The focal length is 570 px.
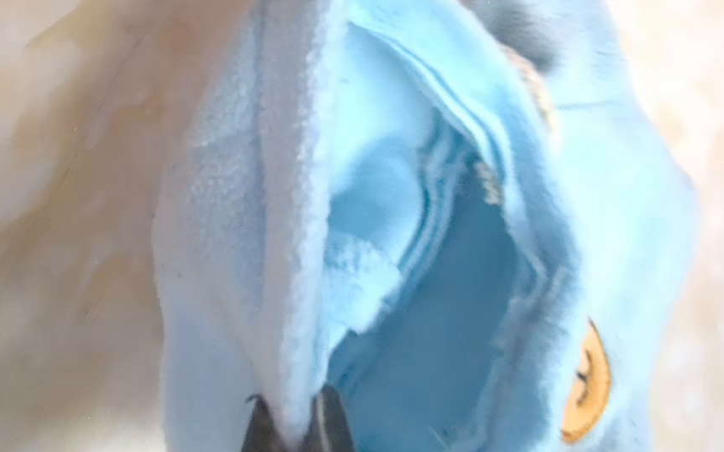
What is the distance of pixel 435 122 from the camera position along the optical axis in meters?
0.13

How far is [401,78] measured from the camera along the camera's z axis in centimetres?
12.5

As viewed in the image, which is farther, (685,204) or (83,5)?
(685,204)

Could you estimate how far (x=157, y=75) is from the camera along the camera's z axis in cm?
14.0

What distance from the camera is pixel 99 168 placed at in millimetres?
135

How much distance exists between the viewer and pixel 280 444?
0.294 ft

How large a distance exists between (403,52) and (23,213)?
0.315ft

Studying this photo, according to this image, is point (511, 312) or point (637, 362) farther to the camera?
point (637, 362)

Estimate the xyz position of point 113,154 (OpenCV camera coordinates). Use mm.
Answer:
(-63, -17, 137)

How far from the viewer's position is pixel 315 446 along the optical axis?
0.09 metres

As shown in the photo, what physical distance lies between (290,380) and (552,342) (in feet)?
0.20

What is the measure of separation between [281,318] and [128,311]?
0.232 feet

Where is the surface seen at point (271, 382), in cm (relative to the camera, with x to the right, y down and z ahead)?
(-1.4, 2.1, 8.8)

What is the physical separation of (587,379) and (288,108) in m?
0.12

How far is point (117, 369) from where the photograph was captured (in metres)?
0.14

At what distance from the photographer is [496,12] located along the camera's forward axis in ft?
0.55

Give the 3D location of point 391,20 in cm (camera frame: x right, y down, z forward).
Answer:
(0.6, -3.9, 11.1)

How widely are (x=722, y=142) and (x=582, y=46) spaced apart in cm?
9.4

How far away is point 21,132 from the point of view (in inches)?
5.00

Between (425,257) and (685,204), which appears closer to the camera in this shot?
(425,257)

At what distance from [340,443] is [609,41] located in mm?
146
